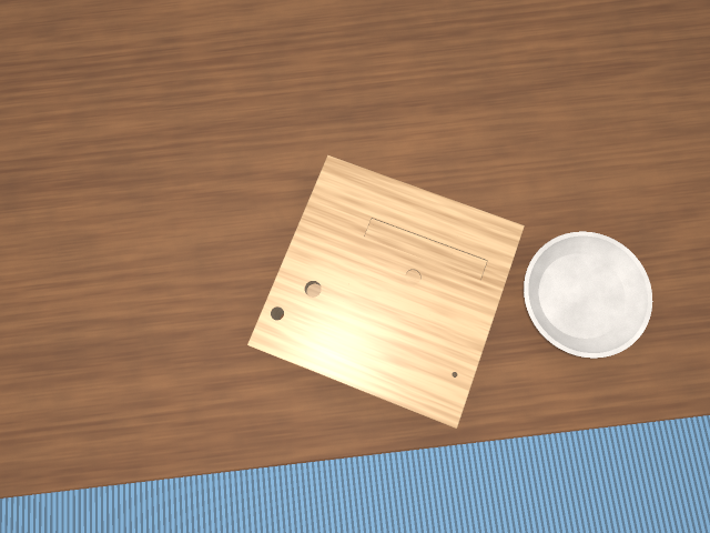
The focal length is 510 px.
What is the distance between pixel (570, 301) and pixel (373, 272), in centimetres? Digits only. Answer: 22
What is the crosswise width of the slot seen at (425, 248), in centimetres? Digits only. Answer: 2
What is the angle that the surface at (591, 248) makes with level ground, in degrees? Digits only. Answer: 39
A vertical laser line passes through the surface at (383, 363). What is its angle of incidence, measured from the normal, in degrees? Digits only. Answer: 0
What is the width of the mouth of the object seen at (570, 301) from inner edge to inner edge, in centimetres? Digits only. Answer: 12
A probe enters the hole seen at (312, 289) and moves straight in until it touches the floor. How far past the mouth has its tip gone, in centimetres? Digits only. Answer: 2
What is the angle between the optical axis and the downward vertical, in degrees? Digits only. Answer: 12
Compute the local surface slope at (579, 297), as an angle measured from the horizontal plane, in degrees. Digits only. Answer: 0
